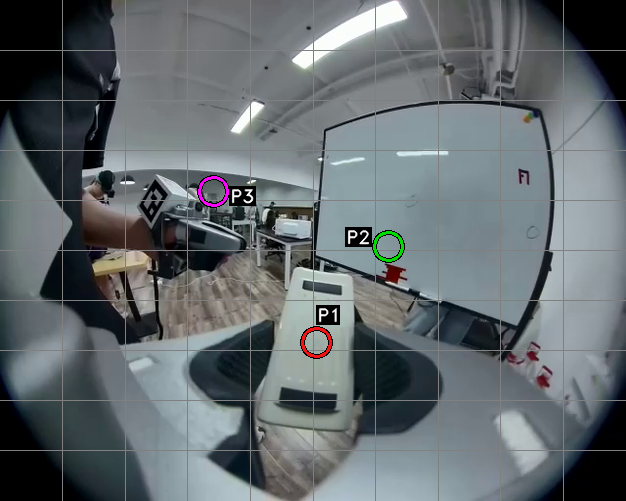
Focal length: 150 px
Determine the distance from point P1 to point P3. about 577.2 centimetres
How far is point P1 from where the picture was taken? about 8.3 centimetres
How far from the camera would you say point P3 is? about 430.2 centimetres
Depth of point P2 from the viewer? about 73.9 centimetres
